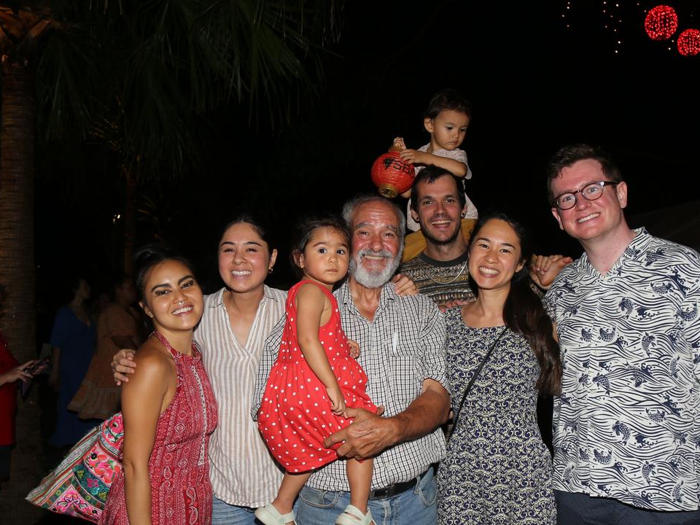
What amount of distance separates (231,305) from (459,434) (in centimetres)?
138

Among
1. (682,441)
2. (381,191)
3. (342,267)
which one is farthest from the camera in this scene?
(381,191)

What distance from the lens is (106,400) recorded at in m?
7.49

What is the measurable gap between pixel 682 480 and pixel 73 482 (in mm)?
2731

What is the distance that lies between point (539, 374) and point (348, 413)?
99 centimetres

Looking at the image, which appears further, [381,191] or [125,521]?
[381,191]

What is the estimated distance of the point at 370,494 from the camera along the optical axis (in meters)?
3.15

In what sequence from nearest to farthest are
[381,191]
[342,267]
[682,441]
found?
[682,441] → [342,267] → [381,191]

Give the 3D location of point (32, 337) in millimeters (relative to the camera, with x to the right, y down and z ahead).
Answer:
(-3012, 717, 6271)

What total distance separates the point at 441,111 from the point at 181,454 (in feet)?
10.4

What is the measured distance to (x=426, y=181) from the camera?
14.2 ft

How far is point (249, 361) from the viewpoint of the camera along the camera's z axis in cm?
343

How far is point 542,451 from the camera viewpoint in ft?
10.4

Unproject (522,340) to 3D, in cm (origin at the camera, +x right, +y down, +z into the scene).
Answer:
(87, 39, 325)

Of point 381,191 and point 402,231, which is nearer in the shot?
point 402,231

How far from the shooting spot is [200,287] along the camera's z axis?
3.23 metres

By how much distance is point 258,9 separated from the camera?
5.08 m

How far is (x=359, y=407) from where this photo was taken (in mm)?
2994

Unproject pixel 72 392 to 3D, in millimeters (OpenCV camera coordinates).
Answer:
(-3547, 1666, 8440)

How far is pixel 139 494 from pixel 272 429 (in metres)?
0.64

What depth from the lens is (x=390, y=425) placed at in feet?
9.69

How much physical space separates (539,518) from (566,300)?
106cm
